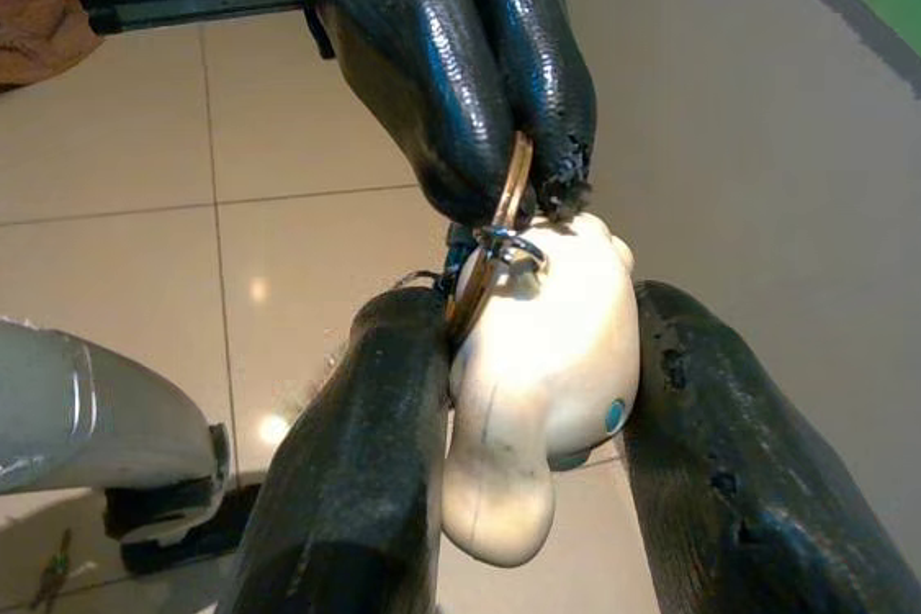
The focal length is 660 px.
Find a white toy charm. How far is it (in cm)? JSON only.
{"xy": [547, 380], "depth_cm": 7.4}
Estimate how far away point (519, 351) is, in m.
0.075
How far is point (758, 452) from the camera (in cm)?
6.2
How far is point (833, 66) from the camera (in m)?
0.557
